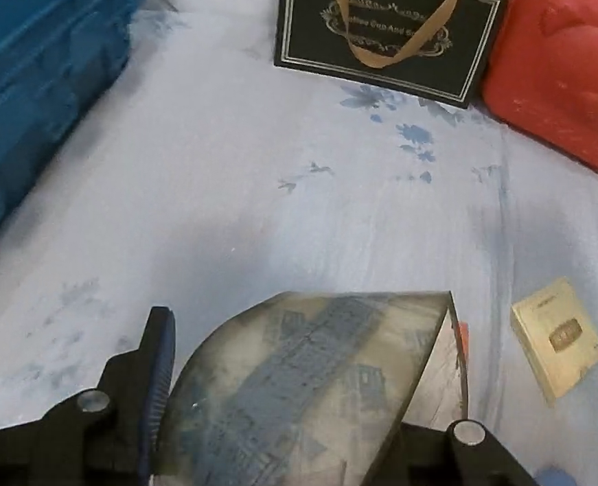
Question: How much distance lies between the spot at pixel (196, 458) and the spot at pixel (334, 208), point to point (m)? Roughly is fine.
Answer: about 0.34 m

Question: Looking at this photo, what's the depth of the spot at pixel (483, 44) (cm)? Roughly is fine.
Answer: about 45 cm

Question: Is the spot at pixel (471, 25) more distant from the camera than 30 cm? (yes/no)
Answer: yes

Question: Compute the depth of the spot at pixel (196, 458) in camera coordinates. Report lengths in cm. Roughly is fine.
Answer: about 8 cm

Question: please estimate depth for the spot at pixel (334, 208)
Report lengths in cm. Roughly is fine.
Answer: about 40 cm

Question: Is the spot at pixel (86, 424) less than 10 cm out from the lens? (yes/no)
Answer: yes

